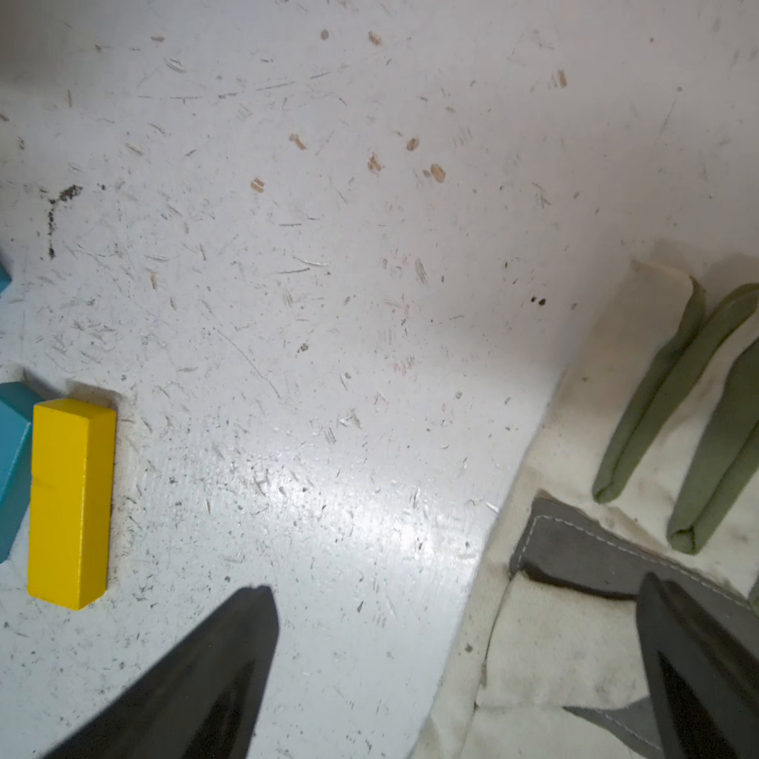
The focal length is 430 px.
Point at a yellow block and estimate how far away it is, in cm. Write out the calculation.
Position in the image: (74, 425)
Endpoints: (66, 606), (75, 400)
Apparent span = √((75 − 66)² + (606 − 400)²) = 206 px
Real span ≈ 9.2 cm
Depth = focal length × real span ÷ apparent span = 430 × 9.2 ÷ 206 = 19.2 cm
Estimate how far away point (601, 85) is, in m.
0.155
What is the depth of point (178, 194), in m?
0.181
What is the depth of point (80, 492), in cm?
19.2
